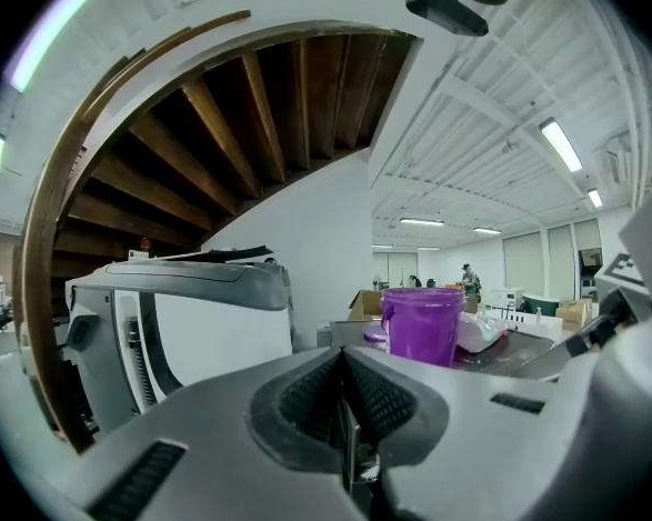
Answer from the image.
Query: Which is more close to camera, the point at (229, 306) or the point at (410, 172)?
Result: point at (229, 306)
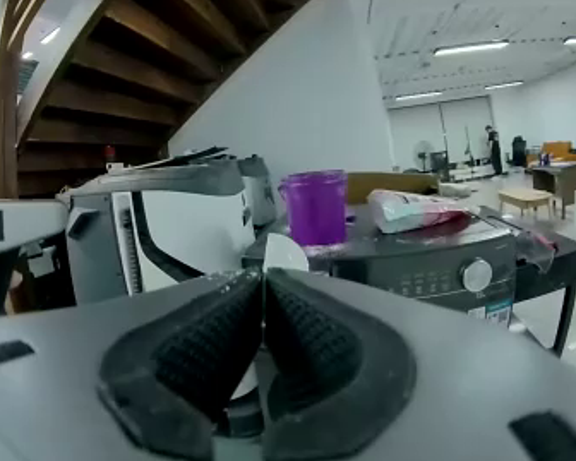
Query: Which is more close to camera, the point at (450, 103) or the point at (393, 9)?
Result: point at (393, 9)
